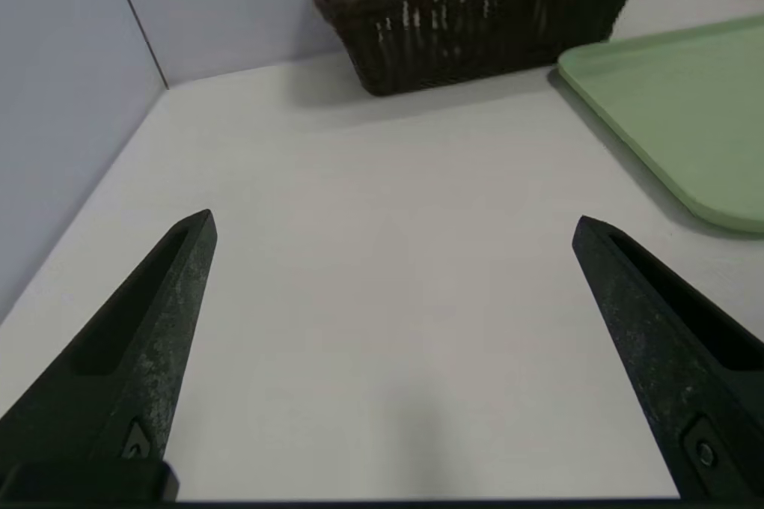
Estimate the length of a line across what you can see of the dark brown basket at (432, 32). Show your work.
Physical size: about 24.5 cm
Edge pixels: (337, 32), (610, 32)
Size in pixels = 610 - 337 = 273 px
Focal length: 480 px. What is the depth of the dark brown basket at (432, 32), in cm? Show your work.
Distance from the camera = focal length * physical size / size in pixels = 480 * 24.5 / 273 = 43.1 cm
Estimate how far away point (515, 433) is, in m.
0.192
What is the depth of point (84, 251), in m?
0.355
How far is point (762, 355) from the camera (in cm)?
7.7
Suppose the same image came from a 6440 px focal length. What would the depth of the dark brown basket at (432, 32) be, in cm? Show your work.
Distance from the camera = focal length * physical size / size in pixels = 6440 * 24.5 / 273 = 577.9 cm
